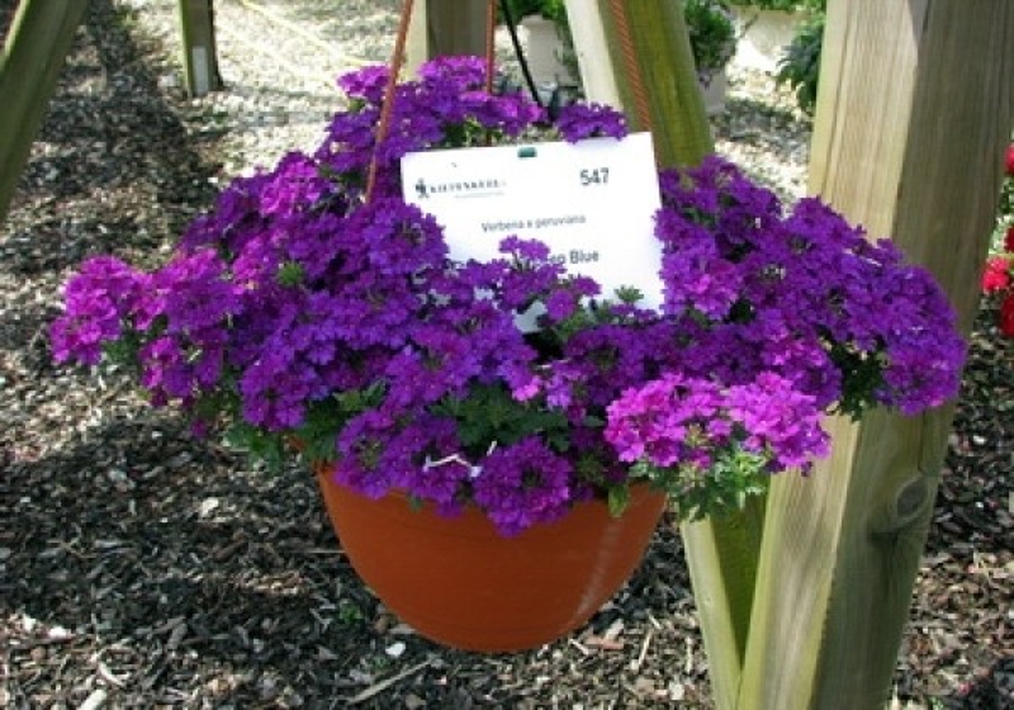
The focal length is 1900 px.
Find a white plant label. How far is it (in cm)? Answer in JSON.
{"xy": [550, 205], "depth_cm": 143.6}
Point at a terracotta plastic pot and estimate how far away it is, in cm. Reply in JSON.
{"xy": [490, 565], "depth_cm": 143.2}
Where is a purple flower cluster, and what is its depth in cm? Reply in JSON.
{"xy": [458, 349], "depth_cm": 133.8}
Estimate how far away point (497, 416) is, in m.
1.315
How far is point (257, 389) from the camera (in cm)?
134.8
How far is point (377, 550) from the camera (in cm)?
147.7
